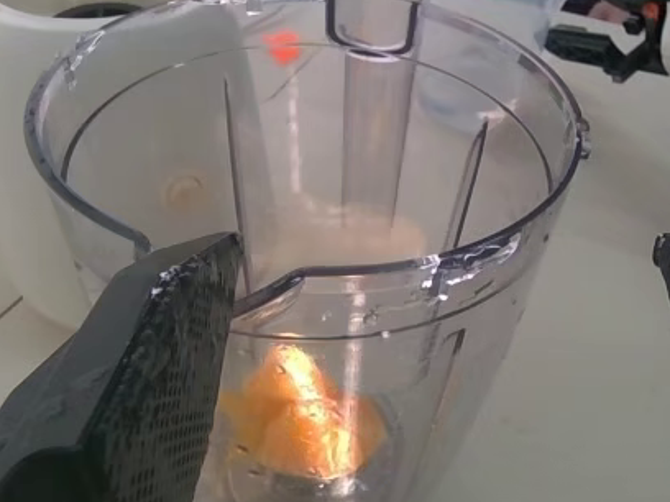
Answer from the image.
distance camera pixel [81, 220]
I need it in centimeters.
Around 11.5 cm.

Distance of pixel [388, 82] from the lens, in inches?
Roughly 8.3 in from the viewpoint.

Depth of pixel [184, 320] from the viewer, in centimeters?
About 7.9 cm from the camera.

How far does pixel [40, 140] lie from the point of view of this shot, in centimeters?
Its depth is about 13.1 cm.

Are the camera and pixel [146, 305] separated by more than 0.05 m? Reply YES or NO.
YES

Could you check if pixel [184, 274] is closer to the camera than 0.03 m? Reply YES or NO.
NO

